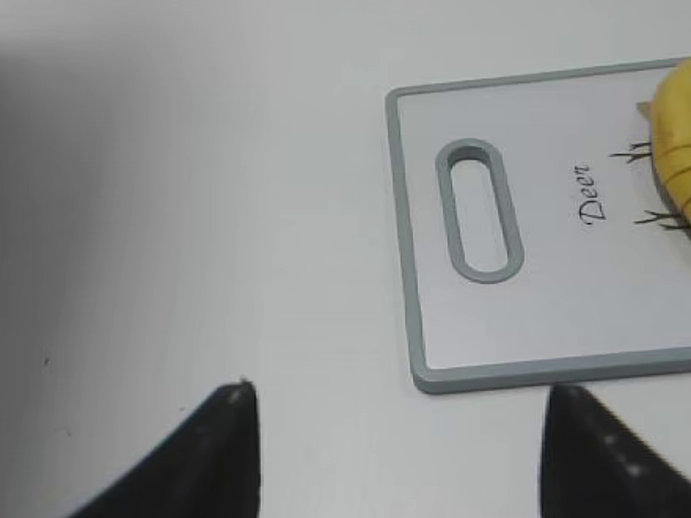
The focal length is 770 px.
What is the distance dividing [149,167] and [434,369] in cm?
23.8

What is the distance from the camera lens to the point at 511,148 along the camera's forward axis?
47.1 cm

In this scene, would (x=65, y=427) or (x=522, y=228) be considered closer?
(x=65, y=427)

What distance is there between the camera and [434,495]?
0.347 meters

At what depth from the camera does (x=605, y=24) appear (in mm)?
542

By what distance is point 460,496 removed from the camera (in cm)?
34.5

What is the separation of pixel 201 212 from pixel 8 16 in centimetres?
29.4

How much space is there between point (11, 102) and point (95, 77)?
0.193ft

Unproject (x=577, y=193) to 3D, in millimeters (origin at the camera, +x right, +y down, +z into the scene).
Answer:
(134, -38, 441)

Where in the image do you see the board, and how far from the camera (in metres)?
(584, 308), 0.393 metres

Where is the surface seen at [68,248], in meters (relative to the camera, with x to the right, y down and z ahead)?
(-0.163, -0.006, 0.467)

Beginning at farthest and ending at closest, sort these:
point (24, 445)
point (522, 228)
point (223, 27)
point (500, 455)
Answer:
point (223, 27) > point (522, 228) > point (24, 445) > point (500, 455)

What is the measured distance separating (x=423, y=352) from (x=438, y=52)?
0.821 ft

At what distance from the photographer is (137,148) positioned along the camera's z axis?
51.6 cm

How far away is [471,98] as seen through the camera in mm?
503

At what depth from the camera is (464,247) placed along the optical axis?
1.406ft

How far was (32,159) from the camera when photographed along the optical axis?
0.520m

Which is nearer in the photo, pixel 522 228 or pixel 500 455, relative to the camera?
pixel 500 455
